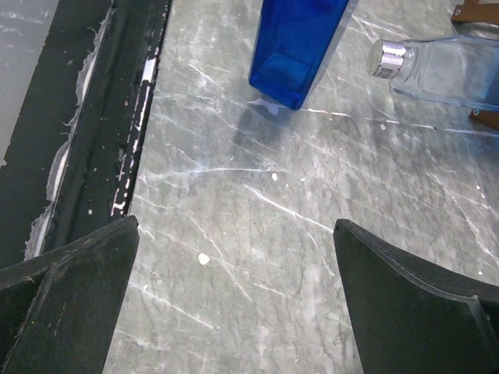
- Moving the blue container at 299,22 horizontally to reach the silver cap at 388,51: right or left? Return JSON.
- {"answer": "right"}
- The blue container at 299,22 stays put; if you carried the bottle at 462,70 there, would you move it right or left across the image? Return JSON.
- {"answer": "left"}
- Would going 12 centimetres forward take the gripper's fingertips beyond the bottle? Return JSON.
- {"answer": false}
- Would the fingertips undershoot the silver cap at 388,51 if the gripper advanced 50 centimetres? Return JSON.
- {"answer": false}
